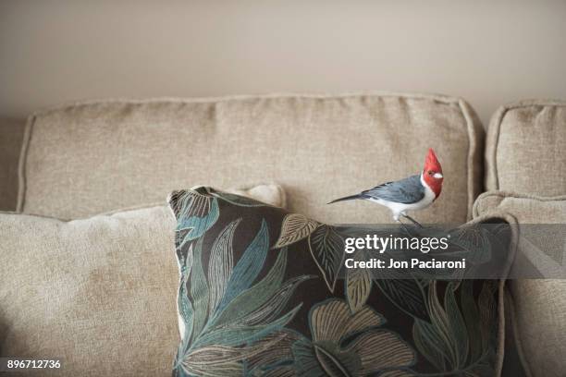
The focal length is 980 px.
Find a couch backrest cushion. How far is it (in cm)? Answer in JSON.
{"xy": [252, 153], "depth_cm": 150.0}
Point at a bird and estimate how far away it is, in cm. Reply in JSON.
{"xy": [407, 190], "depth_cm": 123.8}
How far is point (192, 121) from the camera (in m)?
1.543
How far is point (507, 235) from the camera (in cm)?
124.7
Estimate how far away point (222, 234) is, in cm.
122.0
